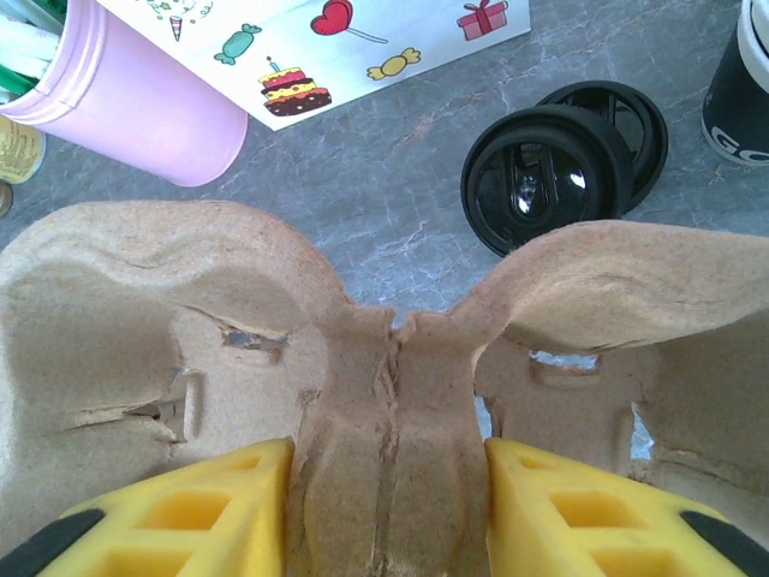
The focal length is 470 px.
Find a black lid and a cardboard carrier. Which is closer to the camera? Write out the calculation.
Black lid: pixel (626, 107), depth ≈ 27.4 cm
Cardboard carrier: pixel (177, 335), depth ≈ 11.1 cm
Comparison: 11.1 < 27.4
Closer to the camera: cardboard carrier
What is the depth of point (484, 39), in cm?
32.6
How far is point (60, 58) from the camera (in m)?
0.256
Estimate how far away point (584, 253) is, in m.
0.074
